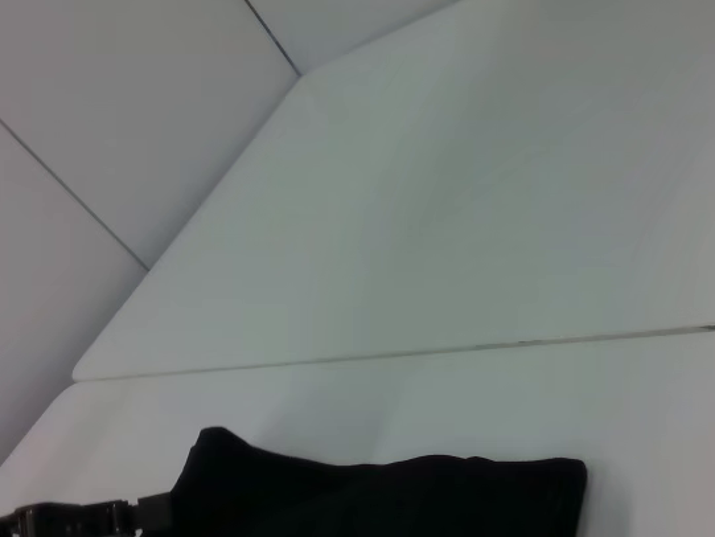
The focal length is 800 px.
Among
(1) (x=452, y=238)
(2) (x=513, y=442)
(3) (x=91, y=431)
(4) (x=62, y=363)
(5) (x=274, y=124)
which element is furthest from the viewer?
(5) (x=274, y=124)

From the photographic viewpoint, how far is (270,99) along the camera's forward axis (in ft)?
3.966

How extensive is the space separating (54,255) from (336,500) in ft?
2.025

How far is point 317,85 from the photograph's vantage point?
115.7 centimetres

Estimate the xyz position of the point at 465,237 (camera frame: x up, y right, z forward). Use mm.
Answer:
(24, 83, 613)

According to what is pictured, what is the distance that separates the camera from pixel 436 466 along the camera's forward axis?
1.447ft

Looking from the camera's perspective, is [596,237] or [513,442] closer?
[513,442]

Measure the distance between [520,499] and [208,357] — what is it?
0.398 metres

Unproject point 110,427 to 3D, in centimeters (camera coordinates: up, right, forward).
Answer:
(-14.6, -22.6, 74.0)

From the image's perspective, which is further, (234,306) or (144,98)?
(144,98)

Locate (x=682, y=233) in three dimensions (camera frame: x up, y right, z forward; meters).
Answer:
(0.021, 0.192, 0.471)

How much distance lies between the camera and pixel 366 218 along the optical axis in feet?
2.429

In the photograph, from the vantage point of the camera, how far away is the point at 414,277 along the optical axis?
0.615 metres

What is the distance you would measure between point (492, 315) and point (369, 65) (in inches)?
25.14

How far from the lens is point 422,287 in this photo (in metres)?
0.596

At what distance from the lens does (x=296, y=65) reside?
1.241 m

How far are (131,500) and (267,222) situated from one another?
14.03 inches

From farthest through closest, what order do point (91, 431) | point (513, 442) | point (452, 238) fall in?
point (91, 431)
point (452, 238)
point (513, 442)

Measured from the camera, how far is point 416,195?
716mm

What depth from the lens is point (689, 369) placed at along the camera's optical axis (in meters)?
0.395

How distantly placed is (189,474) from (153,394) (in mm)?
200

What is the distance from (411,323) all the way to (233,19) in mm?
752
